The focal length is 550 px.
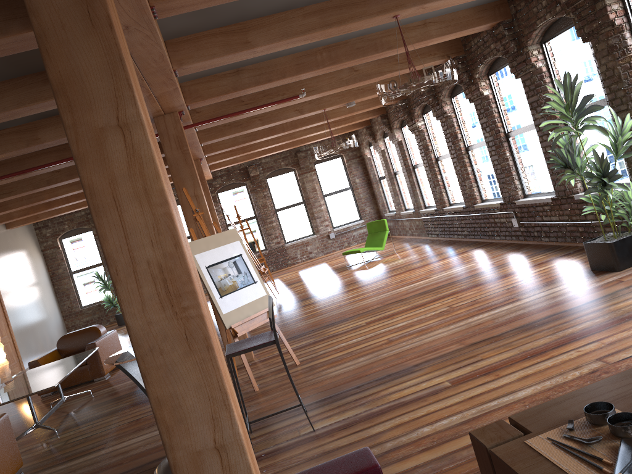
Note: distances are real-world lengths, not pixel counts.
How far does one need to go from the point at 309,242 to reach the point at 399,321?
9.79 metres

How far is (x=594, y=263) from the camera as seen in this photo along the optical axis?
5.82m

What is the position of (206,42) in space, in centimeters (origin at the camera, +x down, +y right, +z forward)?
(-157, -101, 506)

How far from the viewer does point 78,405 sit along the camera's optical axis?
22.7 feet

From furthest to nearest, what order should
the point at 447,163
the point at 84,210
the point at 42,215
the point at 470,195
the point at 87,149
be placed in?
the point at 84,210 > the point at 42,215 > the point at 447,163 > the point at 470,195 > the point at 87,149

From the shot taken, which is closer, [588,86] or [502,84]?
[588,86]

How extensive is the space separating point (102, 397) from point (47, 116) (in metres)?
3.54

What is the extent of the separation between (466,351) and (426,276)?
376 centimetres

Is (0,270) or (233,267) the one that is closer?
(233,267)

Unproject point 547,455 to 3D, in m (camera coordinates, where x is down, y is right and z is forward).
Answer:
(0.80, 0.76, 1.79)

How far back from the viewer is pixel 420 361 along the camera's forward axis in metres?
4.69

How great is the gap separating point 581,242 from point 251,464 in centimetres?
633

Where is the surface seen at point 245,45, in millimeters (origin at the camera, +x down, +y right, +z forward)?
(-1555, -661, 5111)

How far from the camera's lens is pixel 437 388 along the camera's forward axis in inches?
158

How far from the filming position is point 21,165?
753cm

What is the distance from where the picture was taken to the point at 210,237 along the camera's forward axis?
572 cm

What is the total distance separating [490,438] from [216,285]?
3.86 m

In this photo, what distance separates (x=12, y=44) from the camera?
11.6 ft

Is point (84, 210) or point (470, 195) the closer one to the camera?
point (470, 195)

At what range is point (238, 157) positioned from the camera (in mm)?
13817

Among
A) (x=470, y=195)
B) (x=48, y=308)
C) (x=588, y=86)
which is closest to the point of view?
(x=588, y=86)

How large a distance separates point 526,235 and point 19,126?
23.4 feet

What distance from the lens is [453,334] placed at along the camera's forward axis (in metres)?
5.15
